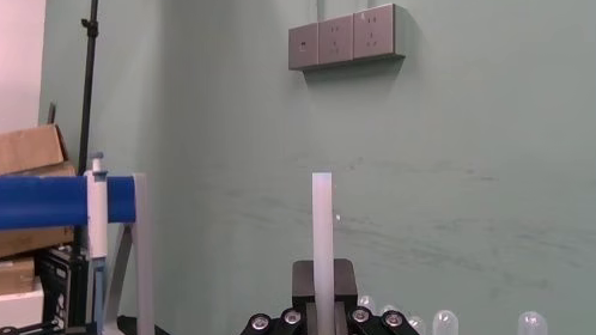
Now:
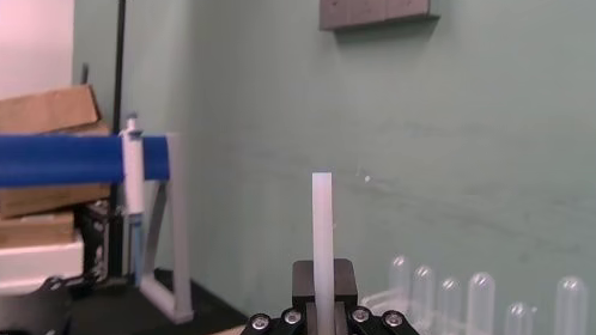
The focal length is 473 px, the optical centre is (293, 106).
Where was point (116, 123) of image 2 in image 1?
[83, 164]
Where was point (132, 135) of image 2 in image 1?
[96, 176]
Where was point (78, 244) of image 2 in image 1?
[38, 293]
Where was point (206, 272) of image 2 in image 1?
[173, 319]
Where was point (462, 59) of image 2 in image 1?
[427, 97]
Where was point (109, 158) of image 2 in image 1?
[72, 199]
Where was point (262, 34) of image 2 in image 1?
[233, 73]
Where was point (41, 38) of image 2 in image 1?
[7, 77]
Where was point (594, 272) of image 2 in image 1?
[561, 307]
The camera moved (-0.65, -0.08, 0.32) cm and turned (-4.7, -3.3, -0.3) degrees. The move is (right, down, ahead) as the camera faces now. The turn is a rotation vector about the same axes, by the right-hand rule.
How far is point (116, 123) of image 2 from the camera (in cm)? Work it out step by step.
Match in image 1: (83, 164)
Lens distortion: small
With the camera's turn undone = (83, 164) rotated by (4.7, 3.3, 0.3) degrees = (116, 123)
Shift in x = 116 - 116 = 0 px, too small to triangulate
Estimated depth ≈ 127.1 cm
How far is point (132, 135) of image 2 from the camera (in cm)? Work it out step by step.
Match in image 1: (96, 176)
Lens distortion: small
With the camera's turn undone = (96, 176) rotated by (4.7, 3.3, 0.3) degrees = (129, 135)
Shift in x = 129 - 132 = -3 px, too small to triangulate
Estimated depth ≈ 67.2 cm
